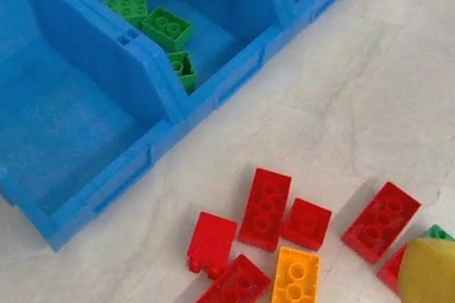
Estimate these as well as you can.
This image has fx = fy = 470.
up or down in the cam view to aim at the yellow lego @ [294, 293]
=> Down.
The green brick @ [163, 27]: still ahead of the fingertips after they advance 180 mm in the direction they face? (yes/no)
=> Yes.
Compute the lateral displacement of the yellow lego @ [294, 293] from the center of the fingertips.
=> 104 mm to the right.
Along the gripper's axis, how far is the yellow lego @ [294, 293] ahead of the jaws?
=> 187 mm.
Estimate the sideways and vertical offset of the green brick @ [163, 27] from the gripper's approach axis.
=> 6 mm to the right and 95 mm down.
